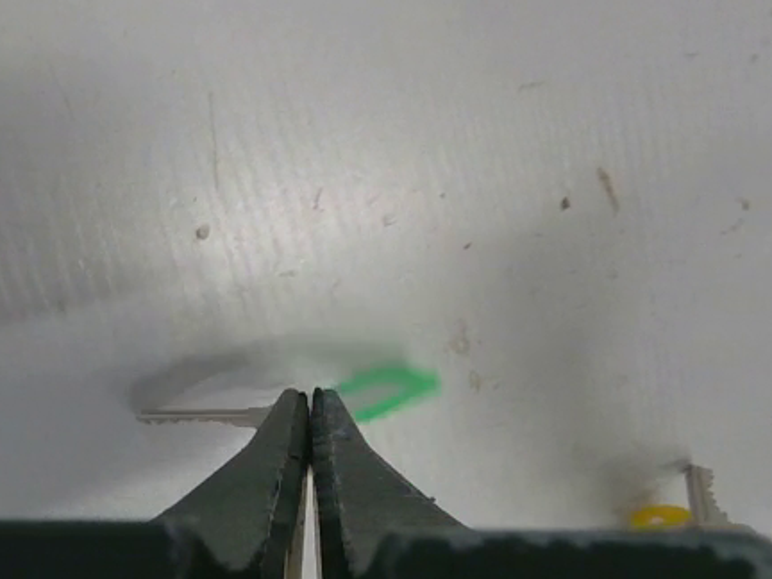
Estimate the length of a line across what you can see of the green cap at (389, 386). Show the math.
Physical size ~ 1.4 cm
Edges: (380, 366), (399, 410)
Size in pixels = sqrt((399 - 380)**2 + (410 - 366)**2) = 48 px
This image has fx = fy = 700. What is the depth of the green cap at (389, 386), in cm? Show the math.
Depth = focal length * physical size / size in pixels = 700 * 1.4 / 48 = 20.4 cm
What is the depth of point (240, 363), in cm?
18.5
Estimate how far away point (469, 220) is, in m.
0.201
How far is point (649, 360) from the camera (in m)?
0.227
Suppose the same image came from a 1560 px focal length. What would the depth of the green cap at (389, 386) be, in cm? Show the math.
Depth = focal length * physical size / size in pixels = 1560 * 1.4 / 48 = 45.5 cm
